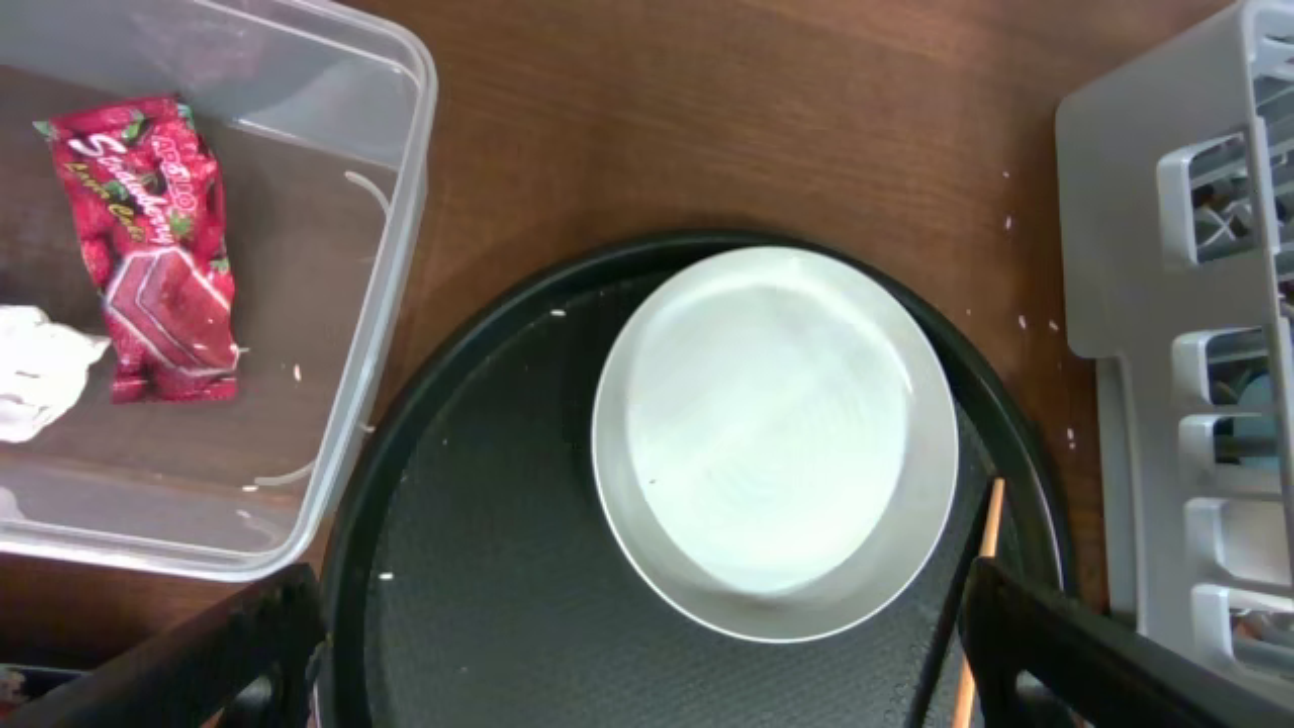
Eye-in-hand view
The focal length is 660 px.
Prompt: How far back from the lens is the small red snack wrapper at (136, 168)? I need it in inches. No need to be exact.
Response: The small red snack wrapper at (136, 168) sits about 11 in away.

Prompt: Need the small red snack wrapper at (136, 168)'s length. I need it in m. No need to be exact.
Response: Probably 0.13 m.

